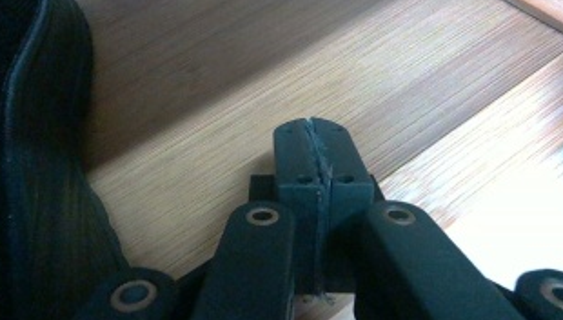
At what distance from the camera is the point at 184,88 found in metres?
0.140

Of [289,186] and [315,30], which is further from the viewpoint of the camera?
[315,30]

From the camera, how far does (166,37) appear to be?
0.155 m

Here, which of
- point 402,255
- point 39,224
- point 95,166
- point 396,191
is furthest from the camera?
point 95,166

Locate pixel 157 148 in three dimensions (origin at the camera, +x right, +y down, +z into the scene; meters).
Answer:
(-0.041, -0.004, 0.128)

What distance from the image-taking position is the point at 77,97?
0.452 ft

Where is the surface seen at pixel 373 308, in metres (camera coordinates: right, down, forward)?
(0.016, 0.025, 0.069)

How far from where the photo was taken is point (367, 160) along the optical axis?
11.7 centimetres

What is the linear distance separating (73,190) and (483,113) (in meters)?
0.112

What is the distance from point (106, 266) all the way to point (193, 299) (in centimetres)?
3.9

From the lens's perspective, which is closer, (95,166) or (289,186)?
(289,186)

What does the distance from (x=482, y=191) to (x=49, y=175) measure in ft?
0.356

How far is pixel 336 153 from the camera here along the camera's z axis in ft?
0.276

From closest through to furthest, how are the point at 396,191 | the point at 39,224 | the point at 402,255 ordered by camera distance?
the point at 402,255 < the point at 39,224 < the point at 396,191

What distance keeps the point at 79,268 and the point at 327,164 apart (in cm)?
5.5

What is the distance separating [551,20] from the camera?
13.2cm

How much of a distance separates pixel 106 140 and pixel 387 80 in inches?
3.82

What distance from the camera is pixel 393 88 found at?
0.424 feet

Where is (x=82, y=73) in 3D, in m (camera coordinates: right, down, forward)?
(-0.075, -0.032, 0.144)

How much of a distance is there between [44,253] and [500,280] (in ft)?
0.333

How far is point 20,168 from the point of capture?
0.083m

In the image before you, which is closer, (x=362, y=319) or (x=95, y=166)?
(x=362, y=319)

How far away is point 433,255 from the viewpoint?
0.062 m
